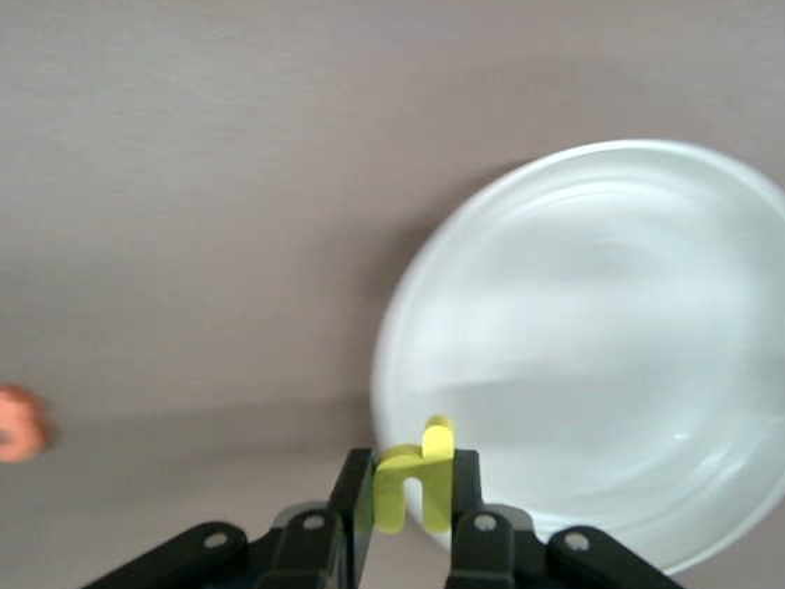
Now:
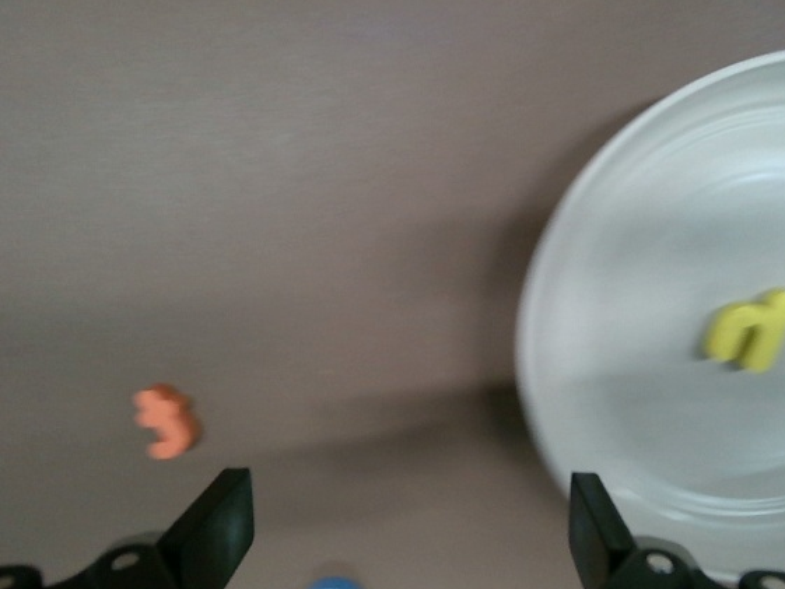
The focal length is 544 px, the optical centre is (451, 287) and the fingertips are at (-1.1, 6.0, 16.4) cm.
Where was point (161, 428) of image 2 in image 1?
[9, 430]
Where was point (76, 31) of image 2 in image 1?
out of view
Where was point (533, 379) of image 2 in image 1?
[392, 380]
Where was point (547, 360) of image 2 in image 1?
[410, 362]
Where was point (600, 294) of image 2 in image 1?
[470, 310]
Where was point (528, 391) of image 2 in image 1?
[384, 391]
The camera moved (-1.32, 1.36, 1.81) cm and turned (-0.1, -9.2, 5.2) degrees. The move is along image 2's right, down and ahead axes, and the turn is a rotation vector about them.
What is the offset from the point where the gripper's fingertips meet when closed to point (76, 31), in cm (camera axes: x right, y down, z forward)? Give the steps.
In image 1: out of view, so can't triangulate
Depth ≈ 20.1 cm
Right of the camera ≈ -14.1 cm
Down from the camera ≈ -9.6 cm
Offset = (right, down, depth) − fingertips = (-14.1, -9.6, 20.1) − (-1.1, 6.0, 16.4) = (-13.0, -15.6, 3.7) cm
If I closed now, would that point be between the fingertips? no
